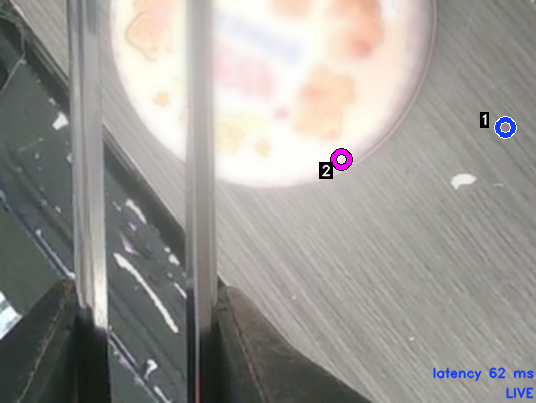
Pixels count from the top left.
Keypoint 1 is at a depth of 30 centimetres.
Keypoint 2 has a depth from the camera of 31 centimetres.
